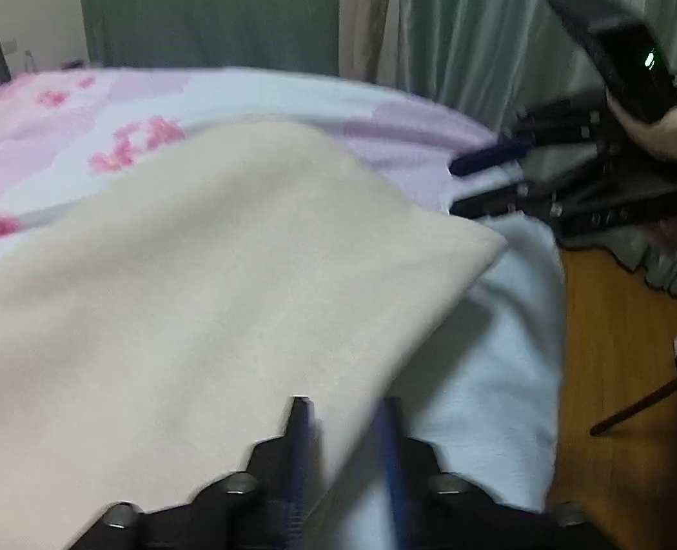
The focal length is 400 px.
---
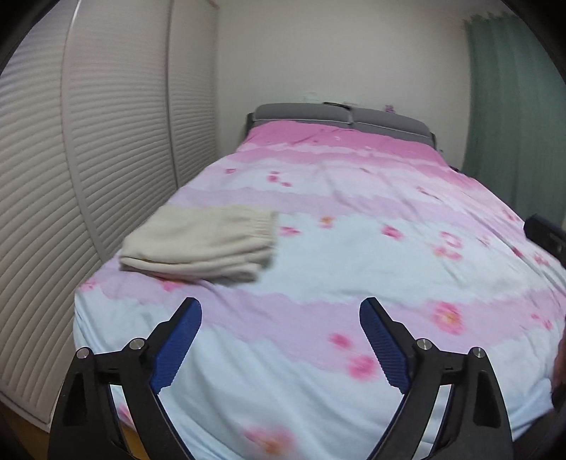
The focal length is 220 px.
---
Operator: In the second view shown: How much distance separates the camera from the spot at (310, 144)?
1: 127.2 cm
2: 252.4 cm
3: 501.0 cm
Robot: 1: 127.2 cm
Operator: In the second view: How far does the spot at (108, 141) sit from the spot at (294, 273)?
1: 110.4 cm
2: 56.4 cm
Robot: 1: 110.4 cm
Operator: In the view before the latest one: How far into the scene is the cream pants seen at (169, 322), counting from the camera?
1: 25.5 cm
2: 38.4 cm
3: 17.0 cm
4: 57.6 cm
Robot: 3: 17.0 cm
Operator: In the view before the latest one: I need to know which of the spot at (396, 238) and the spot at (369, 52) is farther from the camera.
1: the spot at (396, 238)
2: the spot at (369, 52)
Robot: 2: the spot at (369, 52)
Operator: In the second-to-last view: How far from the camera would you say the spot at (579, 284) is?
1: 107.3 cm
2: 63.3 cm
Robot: 1: 107.3 cm
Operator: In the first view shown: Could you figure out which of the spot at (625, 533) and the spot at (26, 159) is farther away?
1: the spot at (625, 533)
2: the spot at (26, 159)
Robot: 1: the spot at (625, 533)
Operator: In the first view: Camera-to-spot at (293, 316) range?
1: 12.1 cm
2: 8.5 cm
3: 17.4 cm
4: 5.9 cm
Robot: 3: 17.4 cm
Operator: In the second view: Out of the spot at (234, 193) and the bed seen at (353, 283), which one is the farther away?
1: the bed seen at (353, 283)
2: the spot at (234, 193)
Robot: 2: the spot at (234, 193)
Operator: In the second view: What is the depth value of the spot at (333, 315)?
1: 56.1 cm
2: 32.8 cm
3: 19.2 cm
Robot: 2: 32.8 cm
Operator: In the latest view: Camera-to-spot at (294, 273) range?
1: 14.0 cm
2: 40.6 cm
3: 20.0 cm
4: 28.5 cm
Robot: 2: 40.6 cm
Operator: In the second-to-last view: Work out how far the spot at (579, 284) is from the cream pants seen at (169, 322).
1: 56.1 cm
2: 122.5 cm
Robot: 2: 122.5 cm
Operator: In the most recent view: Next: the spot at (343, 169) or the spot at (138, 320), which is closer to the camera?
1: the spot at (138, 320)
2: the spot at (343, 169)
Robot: 1: the spot at (138, 320)
